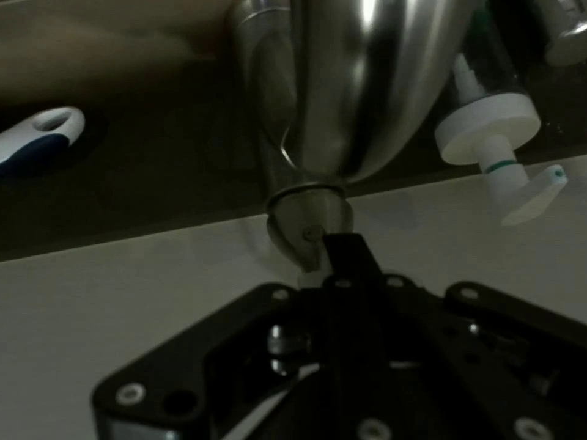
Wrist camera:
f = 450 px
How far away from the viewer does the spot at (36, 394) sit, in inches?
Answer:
13.7 inches
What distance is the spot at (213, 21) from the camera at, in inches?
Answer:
11.8 inches
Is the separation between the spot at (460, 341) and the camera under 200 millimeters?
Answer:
yes
